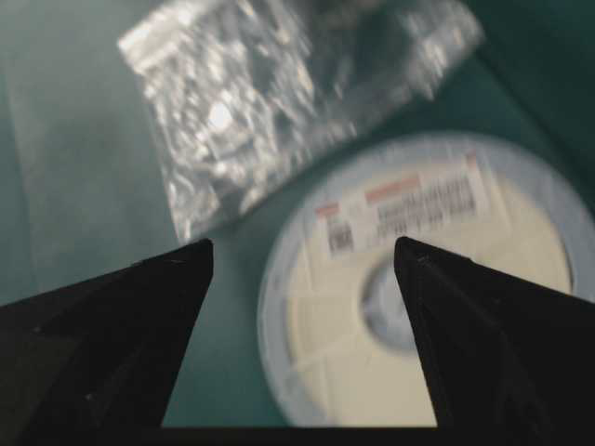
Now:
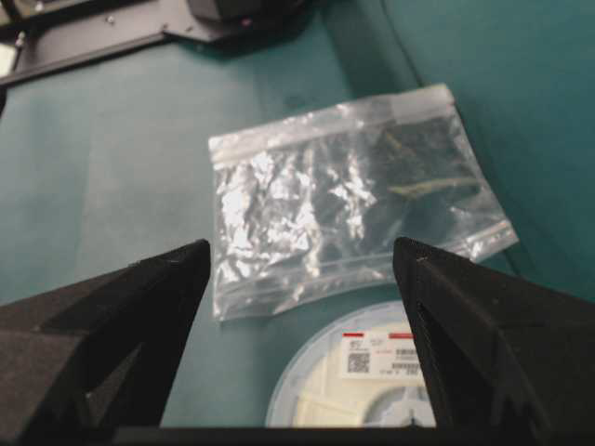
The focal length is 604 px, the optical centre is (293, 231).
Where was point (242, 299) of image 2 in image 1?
[202, 208]
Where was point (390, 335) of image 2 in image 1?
[367, 197]
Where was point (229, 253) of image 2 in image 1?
[175, 162]
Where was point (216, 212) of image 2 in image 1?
[151, 124]
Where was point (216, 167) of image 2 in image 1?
[136, 69]
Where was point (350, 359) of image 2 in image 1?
[331, 238]
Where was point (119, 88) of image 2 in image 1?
[16, 20]
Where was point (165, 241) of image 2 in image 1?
[108, 172]
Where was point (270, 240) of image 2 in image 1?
[214, 133]
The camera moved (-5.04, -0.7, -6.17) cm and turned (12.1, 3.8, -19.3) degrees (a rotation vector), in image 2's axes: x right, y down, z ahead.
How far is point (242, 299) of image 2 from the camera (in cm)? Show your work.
Same point in image 1: (202, 208)
Lens distortion: small
With the camera's turn undone = (202, 208) rotated by (-12.1, -3.8, 19.3) degrees = (152, 298)
Disparity in x = 152 - 242 = -90 px
Pixels from centre = 152 - 293 = -141 px
Depth = (focal length · move right - pixels from centre · move ahead) / disparity = (604 · (-5.04) - (-141) · (-6.17)) / (-90) = (-3044.16 - 869.97) / (-90) = -3914.13 / (-90) = 43.5 cm
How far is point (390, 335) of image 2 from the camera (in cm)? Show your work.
Same point in image 1: (367, 197)
Lens distortion: small
With the camera's turn undone = (367, 197) rotated by (-12.1, -3.8, 19.3) degrees = (314, 343)
Disparity in x = 314 - 390 = -76 px
Pixels from centre = 314 - 293 = 21 px
Depth = (focal length · move right - pixels from centre · move ahead) / disparity = (604 · (-5.04) - 21 · (-6.17)) / (-76) = (-3044.16 - (-129.57)) / (-76) = -2914.59 / (-76) = 38.3 cm
